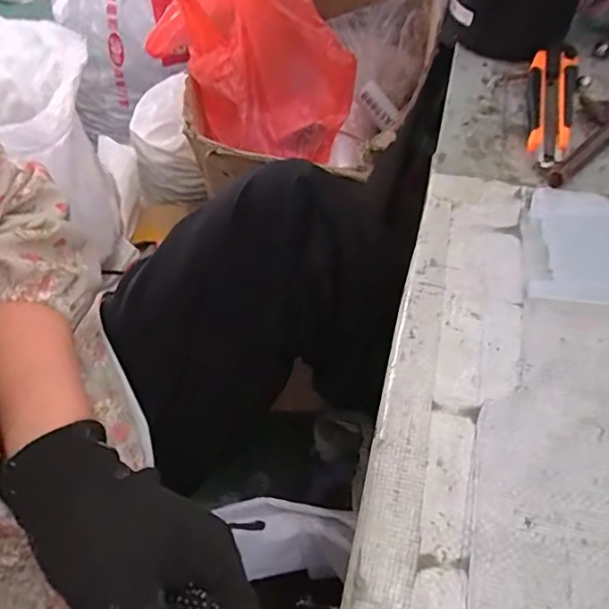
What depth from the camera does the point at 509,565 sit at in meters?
0.234

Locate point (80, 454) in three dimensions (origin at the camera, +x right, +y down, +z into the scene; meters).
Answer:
(-0.098, 0.066, 0.229)

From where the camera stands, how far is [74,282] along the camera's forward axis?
0.319 metres

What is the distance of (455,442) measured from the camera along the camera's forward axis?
0.266 m

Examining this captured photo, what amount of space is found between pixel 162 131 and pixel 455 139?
21.58 inches

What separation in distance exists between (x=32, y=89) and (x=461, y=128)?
0.515 m

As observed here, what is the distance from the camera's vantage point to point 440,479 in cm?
25.4

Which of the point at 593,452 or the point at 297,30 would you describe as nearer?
the point at 593,452

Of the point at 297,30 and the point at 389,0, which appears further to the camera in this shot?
the point at 389,0

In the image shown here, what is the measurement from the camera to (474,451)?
0.266m

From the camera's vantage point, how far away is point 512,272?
333 millimetres

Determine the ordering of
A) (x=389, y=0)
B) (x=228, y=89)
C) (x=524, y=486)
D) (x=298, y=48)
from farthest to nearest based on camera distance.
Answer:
(x=389, y=0) > (x=298, y=48) > (x=228, y=89) > (x=524, y=486)

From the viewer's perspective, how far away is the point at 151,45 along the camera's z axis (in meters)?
0.696

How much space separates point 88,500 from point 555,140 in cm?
39.2

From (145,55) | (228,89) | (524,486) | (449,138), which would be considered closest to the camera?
(524,486)

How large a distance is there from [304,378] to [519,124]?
1.224 feet

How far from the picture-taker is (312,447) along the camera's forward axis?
0.759 meters

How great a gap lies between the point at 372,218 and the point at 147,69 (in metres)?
0.793

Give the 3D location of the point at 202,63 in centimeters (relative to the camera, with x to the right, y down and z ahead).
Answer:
(-11.8, -28.1, 60.8)

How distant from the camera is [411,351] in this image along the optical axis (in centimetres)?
30.0

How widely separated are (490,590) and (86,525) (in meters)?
0.174

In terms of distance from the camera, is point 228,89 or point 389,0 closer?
point 228,89

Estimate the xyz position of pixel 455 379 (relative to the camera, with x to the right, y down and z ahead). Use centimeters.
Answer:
(8.3, 4.1, 28.5)
